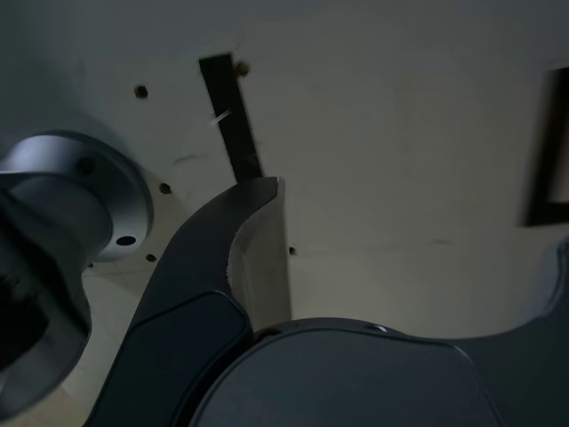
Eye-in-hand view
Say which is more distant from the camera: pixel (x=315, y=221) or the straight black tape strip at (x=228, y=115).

pixel (x=315, y=221)

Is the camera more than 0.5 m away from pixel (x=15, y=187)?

no

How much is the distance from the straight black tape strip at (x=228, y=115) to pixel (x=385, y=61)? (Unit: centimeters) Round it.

10 cm

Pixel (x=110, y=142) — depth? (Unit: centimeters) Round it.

23 cm

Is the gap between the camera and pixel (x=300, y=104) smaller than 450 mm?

yes

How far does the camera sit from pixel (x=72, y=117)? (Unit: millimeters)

223 mm

